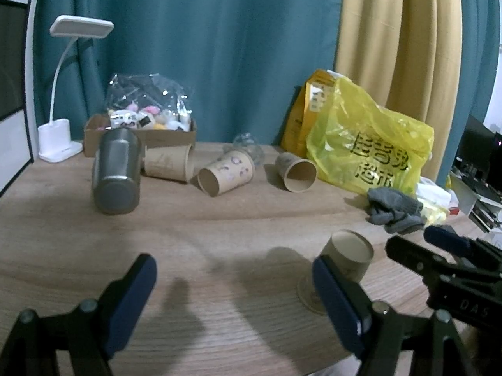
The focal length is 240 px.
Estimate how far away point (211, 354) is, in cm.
18.6
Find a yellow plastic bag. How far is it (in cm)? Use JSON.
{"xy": [362, 145], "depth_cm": 51.0}
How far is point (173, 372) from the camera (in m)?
0.163
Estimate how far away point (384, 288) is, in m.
0.278
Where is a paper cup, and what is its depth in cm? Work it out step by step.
Location: (230, 172)
Edges: (199, 186), (251, 160)
Apparent span = sqrt((251 - 199)^2 + (186 - 160)^2) = 58 px
Real span ≈ 10.4 cm
Depth = focal length * real span / apparent span = 240 * 10.4 / 58 = 43.0 cm
